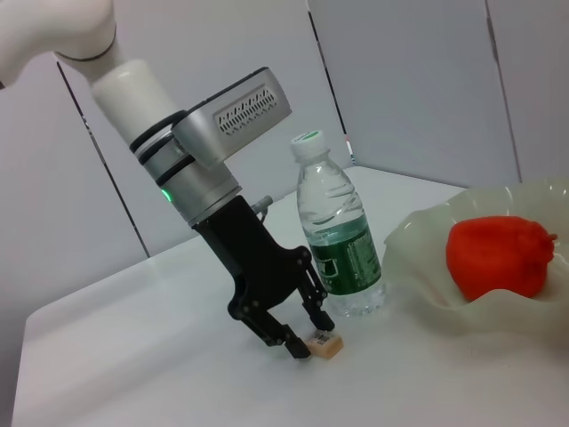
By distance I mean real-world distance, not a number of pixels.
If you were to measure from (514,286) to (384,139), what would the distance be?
0.47m

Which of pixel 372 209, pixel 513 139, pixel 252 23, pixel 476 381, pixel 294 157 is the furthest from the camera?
pixel 252 23

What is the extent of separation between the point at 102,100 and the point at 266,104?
0.13m

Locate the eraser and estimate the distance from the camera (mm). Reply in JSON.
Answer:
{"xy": [324, 344], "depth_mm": 470}

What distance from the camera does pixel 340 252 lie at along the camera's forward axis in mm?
486

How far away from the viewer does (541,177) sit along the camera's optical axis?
1.937 ft

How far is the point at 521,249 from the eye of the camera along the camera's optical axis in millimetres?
434

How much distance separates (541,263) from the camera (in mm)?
434

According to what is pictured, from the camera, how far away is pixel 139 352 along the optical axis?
0.60 m

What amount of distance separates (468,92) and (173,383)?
46.1 centimetres

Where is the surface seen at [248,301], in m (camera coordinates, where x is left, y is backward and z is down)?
(0.033, -0.426, 0.068)

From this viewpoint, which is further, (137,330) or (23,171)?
(23,171)

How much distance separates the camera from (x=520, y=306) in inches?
15.61

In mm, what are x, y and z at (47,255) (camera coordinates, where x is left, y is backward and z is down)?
(376, -840, 63)

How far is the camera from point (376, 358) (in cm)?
45.0

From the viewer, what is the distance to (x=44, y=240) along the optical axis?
0.83 metres

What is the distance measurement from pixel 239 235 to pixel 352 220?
11.3 cm

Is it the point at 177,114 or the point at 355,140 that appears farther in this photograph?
the point at 355,140
